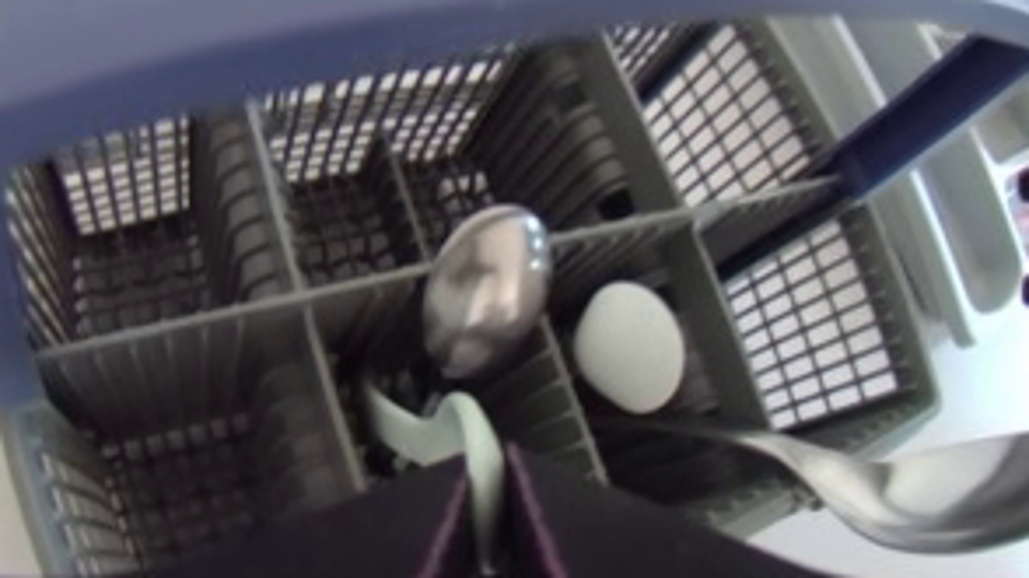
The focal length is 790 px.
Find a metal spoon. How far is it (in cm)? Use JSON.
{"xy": [491, 289], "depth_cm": 16.2}
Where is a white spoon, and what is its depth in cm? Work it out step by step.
Pixel: (631, 345)
Edge pixels: (588, 305), (677, 394)
Span in pixels = √((677 - 588)² + (394 - 305)²) = 126 px
Real span ≈ 2.7 cm
Distance = focal length · real span / span in pixels = 790 · 2.7 / 126 = 16.9 cm
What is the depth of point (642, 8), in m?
0.074
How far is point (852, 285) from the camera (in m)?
0.226
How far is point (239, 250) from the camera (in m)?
0.182
